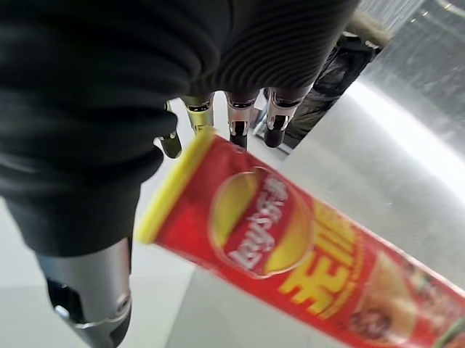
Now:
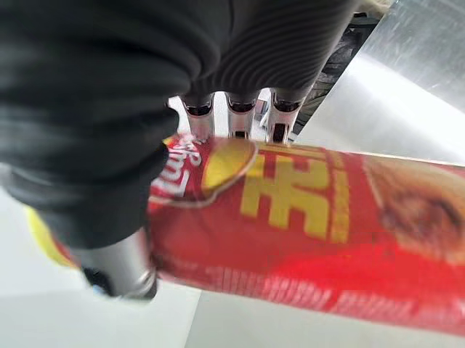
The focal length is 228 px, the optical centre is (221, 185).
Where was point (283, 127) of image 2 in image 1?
on the gripper
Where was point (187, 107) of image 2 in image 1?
on the gripper
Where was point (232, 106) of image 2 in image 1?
on the gripper
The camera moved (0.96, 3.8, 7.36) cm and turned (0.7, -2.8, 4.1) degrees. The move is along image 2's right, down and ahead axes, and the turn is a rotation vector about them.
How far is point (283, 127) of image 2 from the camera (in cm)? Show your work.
Same point in image 1: it moves with the camera, so can't triangulate
Estimated depth ≈ 13.4 cm
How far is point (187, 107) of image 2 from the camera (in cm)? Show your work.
Same point in image 1: it moves with the camera, so can't triangulate
Estimated depth ≈ 12.1 cm
